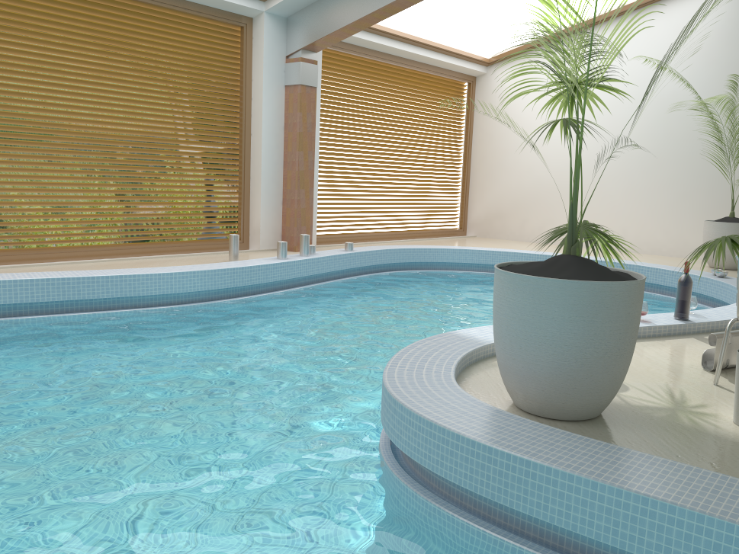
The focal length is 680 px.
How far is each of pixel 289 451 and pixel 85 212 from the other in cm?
1481

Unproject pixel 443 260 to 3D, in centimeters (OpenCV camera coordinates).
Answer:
(107, -23, 974)

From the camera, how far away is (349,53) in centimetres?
1023

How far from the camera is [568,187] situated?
11714mm

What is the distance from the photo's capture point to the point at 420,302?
7201mm

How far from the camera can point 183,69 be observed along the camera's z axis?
8.42 meters

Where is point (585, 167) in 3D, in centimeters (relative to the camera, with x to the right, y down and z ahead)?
(368, -187, 1149)

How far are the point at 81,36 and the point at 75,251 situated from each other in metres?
2.35

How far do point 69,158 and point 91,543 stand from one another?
6046 mm

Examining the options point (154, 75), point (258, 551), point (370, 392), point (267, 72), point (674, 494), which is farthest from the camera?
point (267, 72)

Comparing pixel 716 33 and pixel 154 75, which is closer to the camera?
pixel 154 75

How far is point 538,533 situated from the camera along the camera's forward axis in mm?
2461

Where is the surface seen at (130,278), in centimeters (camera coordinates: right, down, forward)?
(-215, 1, 610)

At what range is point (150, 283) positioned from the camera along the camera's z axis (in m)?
6.21

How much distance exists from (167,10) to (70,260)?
321cm

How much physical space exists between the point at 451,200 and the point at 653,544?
1121 cm

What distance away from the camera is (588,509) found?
2222 mm

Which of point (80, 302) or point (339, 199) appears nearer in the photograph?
point (80, 302)

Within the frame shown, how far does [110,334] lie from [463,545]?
3.70 meters

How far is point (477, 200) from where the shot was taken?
42.5ft

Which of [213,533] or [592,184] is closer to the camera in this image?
[213,533]

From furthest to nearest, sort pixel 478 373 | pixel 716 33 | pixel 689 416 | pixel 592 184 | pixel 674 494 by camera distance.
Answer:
pixel 592 184
pixel 716 33
pixel 478 373
pixel 689 416
pixel 674 494

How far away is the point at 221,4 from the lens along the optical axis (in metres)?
8.24
